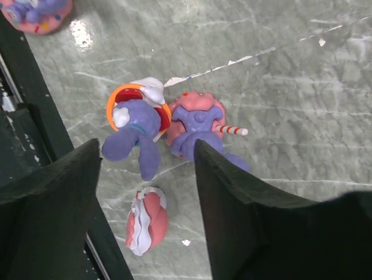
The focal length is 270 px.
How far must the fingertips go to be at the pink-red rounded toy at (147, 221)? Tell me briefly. My estimate: 0.108 m.
